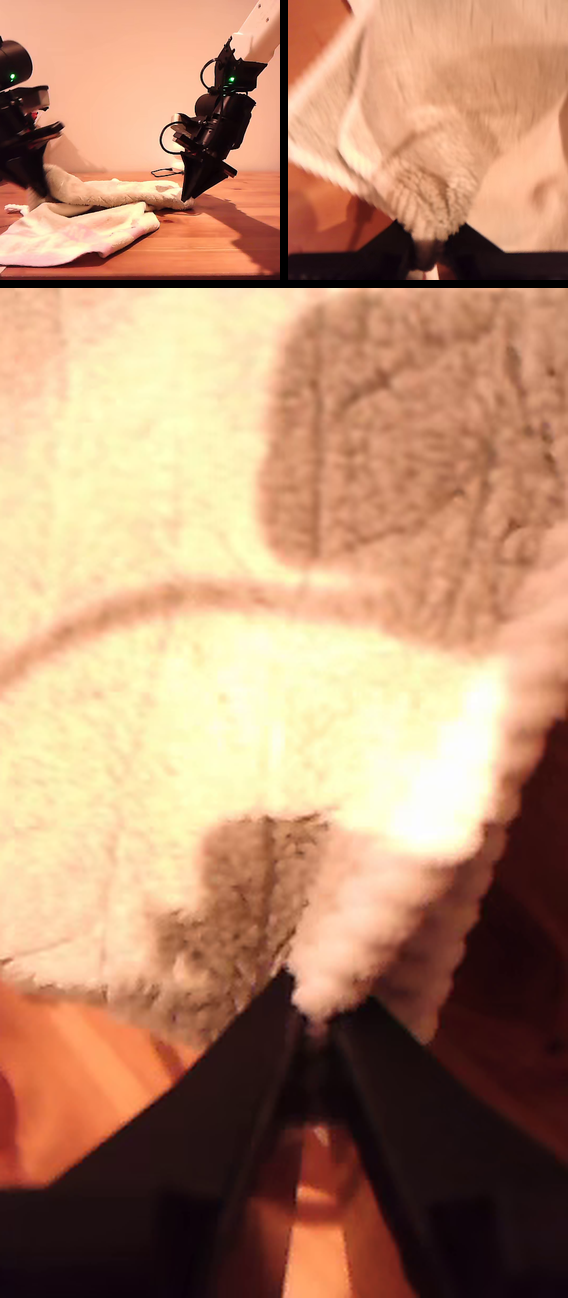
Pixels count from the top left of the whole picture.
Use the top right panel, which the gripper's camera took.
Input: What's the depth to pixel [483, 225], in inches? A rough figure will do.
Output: 7
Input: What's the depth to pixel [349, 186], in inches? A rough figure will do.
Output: 6
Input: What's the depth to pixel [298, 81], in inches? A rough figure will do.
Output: 7
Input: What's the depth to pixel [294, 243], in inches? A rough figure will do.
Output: 6
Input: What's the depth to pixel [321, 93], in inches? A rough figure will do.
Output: 6
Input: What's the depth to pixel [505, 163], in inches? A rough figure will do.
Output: 7
